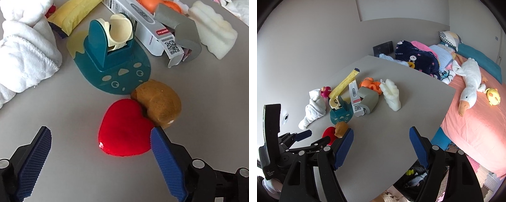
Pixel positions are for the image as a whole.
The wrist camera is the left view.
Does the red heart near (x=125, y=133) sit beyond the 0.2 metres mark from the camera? nope
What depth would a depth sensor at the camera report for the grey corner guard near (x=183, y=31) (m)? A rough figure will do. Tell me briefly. I'd estimate 0.18 metres.
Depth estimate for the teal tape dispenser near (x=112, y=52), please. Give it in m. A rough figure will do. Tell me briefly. Somewhere near 0.17 metres.
